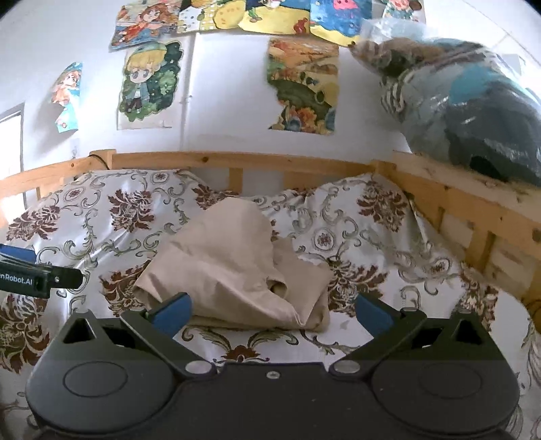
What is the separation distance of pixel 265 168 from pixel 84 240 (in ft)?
1.999

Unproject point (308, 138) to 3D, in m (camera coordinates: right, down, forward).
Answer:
(0.127, -0.351, 0.880)

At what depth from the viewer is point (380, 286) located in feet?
1.388

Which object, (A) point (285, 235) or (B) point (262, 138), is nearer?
(A) point (285, 235)

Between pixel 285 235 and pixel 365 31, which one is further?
pixel 365 31

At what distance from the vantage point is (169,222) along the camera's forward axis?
0.658m

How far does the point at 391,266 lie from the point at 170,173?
2.369ft

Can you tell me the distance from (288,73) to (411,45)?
1.496 ft

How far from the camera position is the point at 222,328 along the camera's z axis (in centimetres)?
33.7

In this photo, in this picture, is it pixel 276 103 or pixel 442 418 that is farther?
pixel 276 103

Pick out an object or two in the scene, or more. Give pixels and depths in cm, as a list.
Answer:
- beige garment (237, 267): 40.6 cm

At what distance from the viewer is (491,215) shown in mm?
373

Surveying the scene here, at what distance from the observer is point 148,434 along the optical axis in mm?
31

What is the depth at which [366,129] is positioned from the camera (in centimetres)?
86.9

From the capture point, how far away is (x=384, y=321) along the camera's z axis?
3.64 inches

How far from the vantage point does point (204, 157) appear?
827 millimetres

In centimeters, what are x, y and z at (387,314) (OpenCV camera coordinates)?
(4.6, 3.2, 9.1)

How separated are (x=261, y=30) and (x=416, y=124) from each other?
2.153 ft
